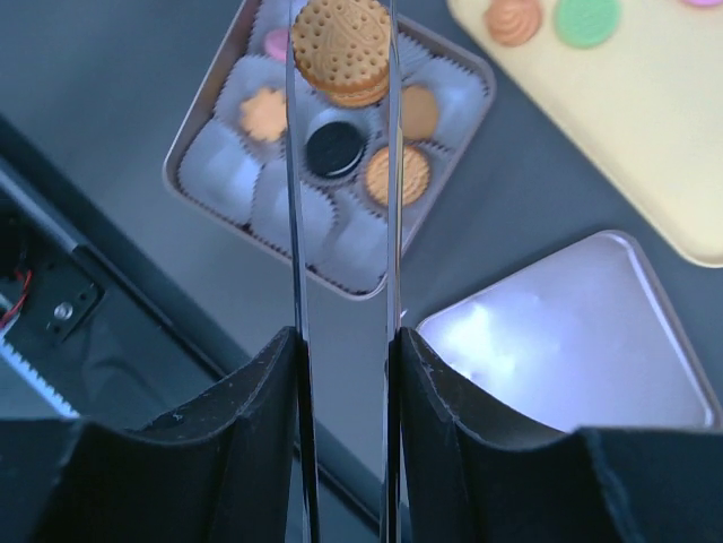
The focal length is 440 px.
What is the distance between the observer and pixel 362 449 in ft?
1.26

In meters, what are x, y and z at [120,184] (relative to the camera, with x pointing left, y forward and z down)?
(0.214, 0.390, -0.080)

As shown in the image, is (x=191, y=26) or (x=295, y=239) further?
(x=191, y=26)

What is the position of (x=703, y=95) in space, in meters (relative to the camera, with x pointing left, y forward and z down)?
(-0.254, 0.325, -0.133)

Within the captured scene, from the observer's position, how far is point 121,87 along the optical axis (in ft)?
1.25

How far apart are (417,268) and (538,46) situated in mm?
193

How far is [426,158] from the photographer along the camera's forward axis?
333 mm

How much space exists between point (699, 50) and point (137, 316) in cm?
49.9

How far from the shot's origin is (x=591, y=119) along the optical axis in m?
0.34

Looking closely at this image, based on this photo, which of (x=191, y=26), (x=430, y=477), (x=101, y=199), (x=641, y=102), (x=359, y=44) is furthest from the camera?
(x=101, y=199)

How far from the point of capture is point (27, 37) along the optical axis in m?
0.39

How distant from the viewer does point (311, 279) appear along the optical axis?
375mm

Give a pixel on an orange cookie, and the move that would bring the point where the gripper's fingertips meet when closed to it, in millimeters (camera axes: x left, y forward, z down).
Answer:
[339, 51], offset (6, 48, -120)

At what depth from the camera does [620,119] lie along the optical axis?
33.3 cm

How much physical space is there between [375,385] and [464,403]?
300 mm

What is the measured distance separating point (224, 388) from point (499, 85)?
0.33 metres

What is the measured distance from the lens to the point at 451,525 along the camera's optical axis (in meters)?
0.07

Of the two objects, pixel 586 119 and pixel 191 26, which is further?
pixel 191 26

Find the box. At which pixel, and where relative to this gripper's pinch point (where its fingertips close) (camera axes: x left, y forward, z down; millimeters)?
(190, 136), offset (127, 187, -126)
